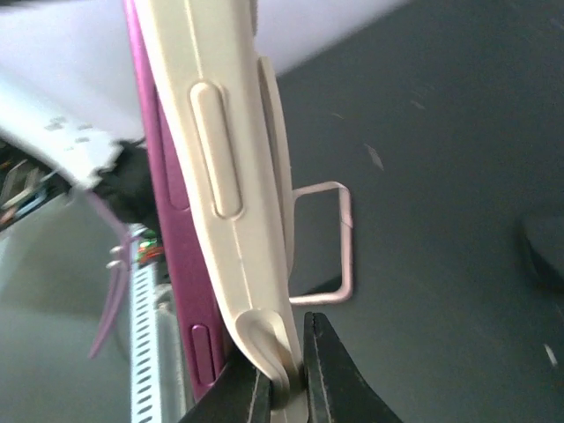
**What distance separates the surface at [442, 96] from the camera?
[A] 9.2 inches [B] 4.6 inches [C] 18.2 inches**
C

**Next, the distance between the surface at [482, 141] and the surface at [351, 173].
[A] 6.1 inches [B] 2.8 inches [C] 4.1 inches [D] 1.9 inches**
A

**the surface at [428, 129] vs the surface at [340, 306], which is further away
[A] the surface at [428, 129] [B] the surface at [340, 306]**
A

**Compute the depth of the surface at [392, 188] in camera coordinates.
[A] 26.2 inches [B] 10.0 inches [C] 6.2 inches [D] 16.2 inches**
D

